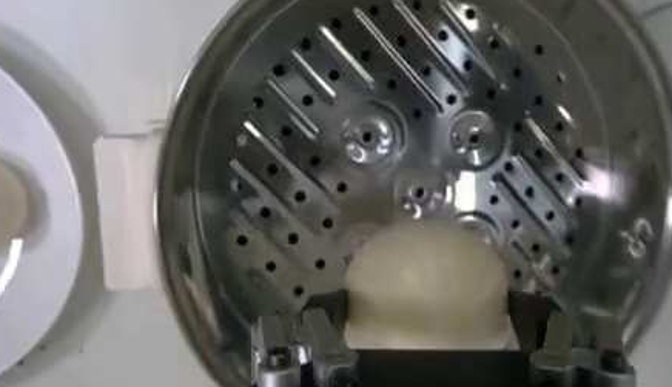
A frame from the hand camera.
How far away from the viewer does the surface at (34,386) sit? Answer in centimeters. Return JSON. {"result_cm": 49.1}
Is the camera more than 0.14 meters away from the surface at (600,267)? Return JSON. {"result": true}
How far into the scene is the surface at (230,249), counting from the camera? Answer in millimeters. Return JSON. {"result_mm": 322}
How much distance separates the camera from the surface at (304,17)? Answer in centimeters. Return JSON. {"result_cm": 29.6}
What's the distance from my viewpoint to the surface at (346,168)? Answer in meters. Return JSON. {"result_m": 0.326}
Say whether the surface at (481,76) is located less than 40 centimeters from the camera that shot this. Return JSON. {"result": true}
